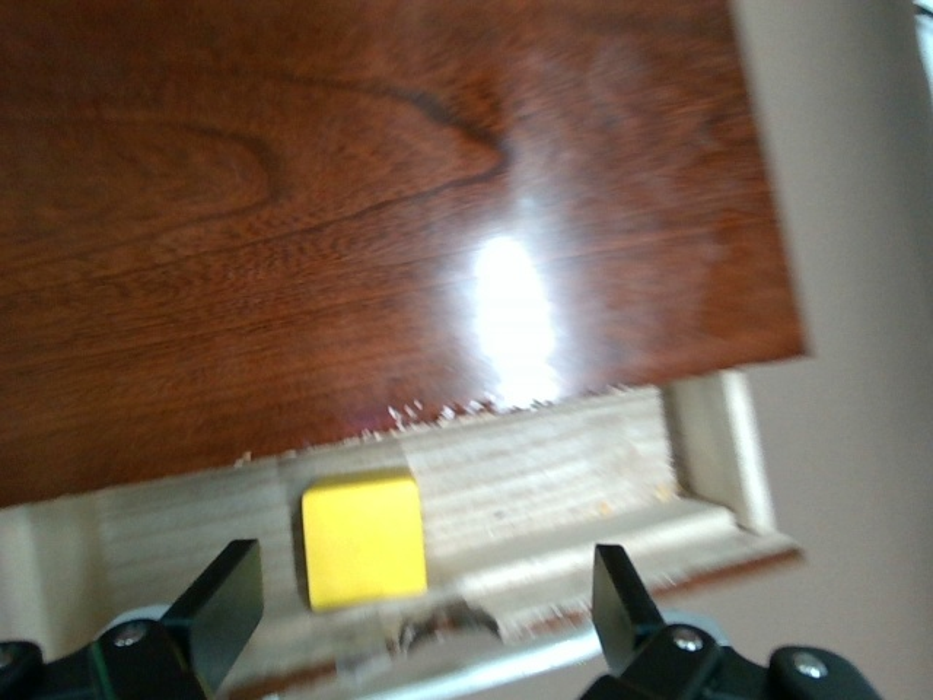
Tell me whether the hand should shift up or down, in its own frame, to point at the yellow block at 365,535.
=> down
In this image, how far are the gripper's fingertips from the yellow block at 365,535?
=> 9.3 centimeters
